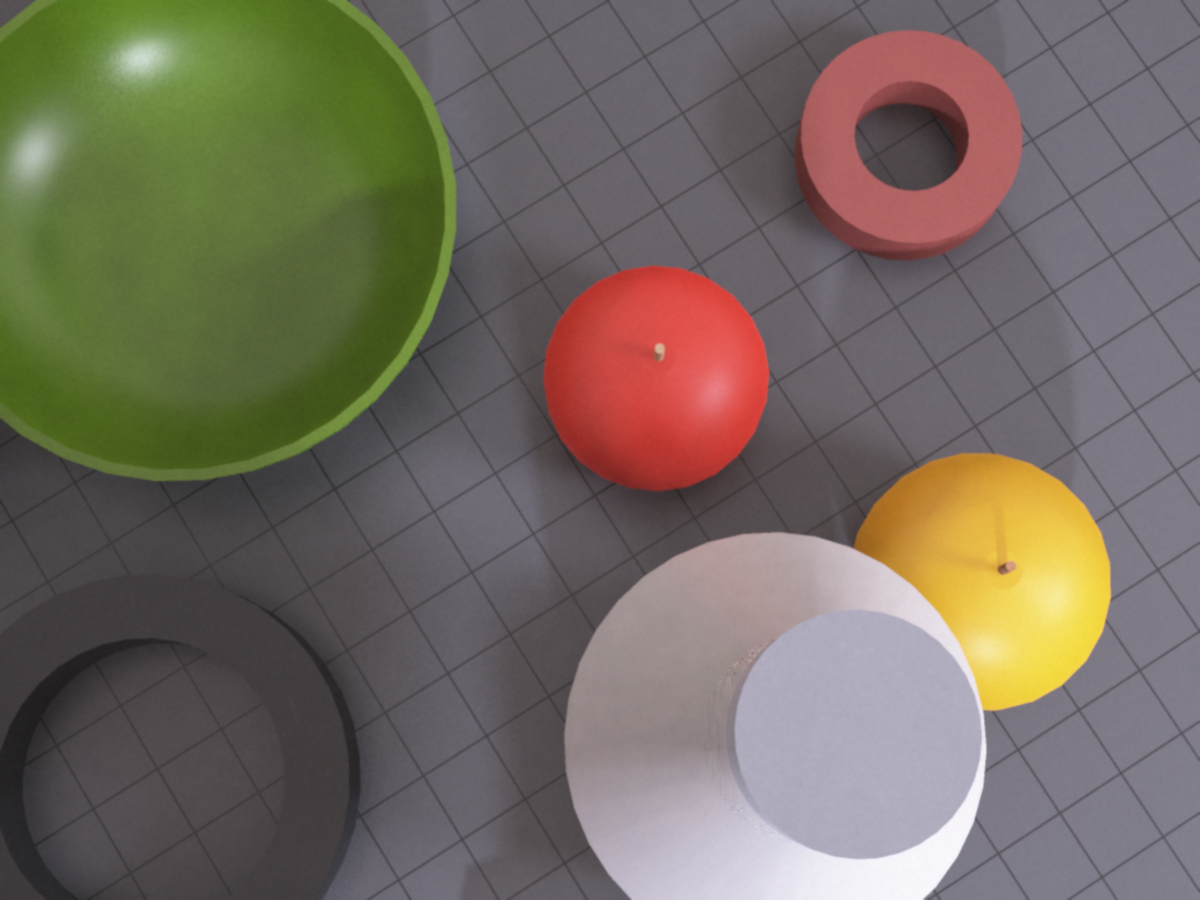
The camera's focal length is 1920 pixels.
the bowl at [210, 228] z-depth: 0.550 metres
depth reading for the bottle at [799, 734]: 0.233 metres
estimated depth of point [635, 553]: 0.539 metres
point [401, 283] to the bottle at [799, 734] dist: 0.322 metres
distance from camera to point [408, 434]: 0.544 metres
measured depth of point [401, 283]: 0.535 metres
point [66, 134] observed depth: 0.546 metres
